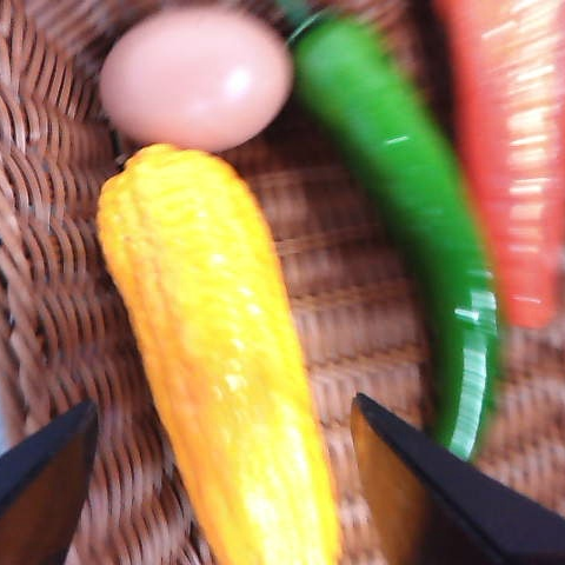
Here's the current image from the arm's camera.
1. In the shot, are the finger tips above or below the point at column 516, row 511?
above
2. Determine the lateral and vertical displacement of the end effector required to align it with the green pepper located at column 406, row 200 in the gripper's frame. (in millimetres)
55 right and 36 up
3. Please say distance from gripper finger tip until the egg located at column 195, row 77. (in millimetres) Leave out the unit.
99
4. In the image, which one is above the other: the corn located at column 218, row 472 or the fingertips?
the fingertips
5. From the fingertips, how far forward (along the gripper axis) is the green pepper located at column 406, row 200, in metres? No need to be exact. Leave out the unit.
0.06
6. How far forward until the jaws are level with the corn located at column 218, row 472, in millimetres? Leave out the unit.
9
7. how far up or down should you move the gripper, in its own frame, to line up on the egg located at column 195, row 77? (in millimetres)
73 up
